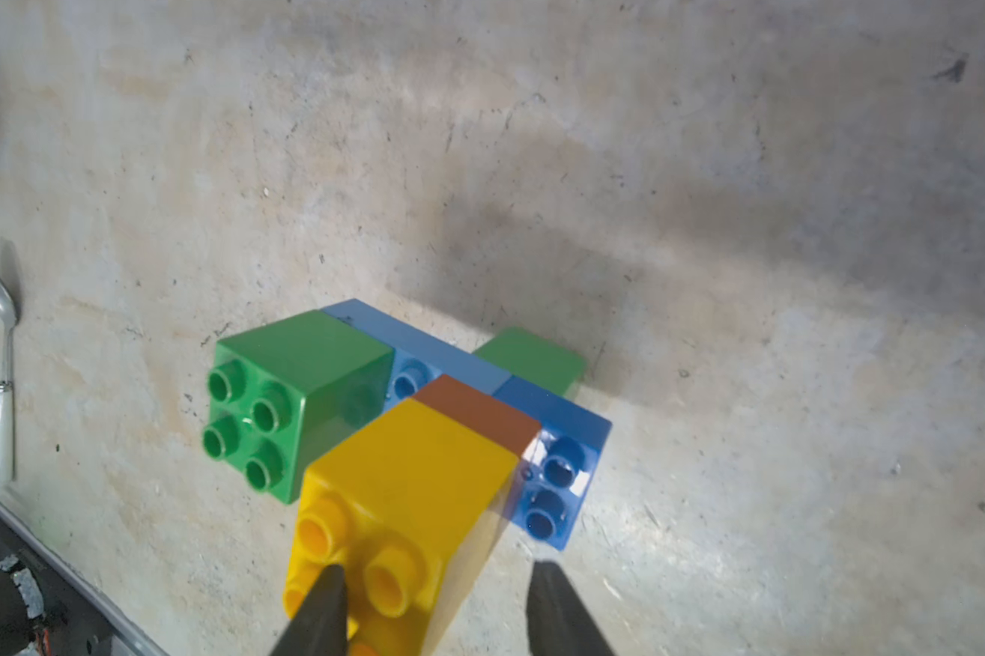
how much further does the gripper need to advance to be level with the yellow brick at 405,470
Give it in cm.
0.7 centimetres

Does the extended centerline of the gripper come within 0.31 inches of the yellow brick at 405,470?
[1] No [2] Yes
1

